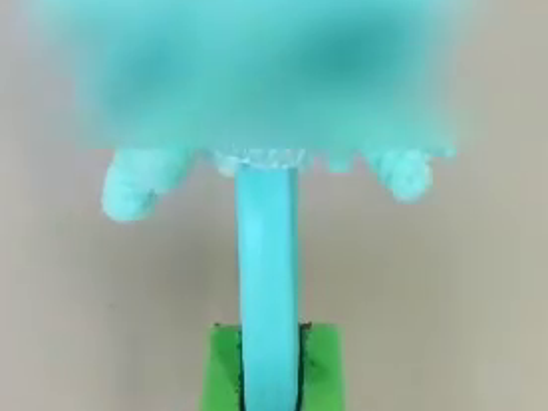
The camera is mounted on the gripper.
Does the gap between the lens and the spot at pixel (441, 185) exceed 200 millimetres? yes
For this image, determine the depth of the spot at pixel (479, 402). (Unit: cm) about 41.2 centimetres
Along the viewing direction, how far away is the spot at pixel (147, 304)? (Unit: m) about 0.375 metres
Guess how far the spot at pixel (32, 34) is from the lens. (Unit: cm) about 34.5 centimetres
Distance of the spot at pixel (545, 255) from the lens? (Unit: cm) about 40.2 centimetres
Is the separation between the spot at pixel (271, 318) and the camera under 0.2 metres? yes
